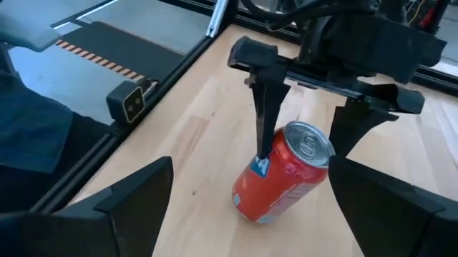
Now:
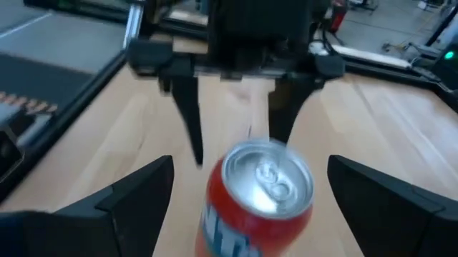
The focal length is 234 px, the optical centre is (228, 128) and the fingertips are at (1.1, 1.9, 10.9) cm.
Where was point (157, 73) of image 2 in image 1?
[251, 70]
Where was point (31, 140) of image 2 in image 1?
[146, 98]
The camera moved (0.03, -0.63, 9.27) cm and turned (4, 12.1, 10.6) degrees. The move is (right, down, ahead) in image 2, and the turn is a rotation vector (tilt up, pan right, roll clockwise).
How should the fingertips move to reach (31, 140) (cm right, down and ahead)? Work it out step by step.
In image 1: (146, 98)
Lens distortion: small
With the camera's turn undone = (146, 98) rotated by (-4, -12.1, -10.6) degrees = (83, 134)
Disparity in x = 83 - 31 = 52 px
Pixels from centre = 83 - 228 = -145 px
Depth = (focal length * move right - pixels from centre * move ahead) / disparity = (234 * 0.03 - (-145) * 9.27) / 52 = (7.02 - (-1344.15)) / 52 = 1351.17 / 52 = 26.0 cm
Right of the camera ≈ -22.1 cm
Down from the camera ≈ 1.4 cm
From the fingertips = (right, down, depth) - fingertips = (-22.1, 1.4, 26.0) - (1.1, 1.9, 10.9) = (-23.2, -0.5, 15.1) cm
Is that point where the fingertips would close? no
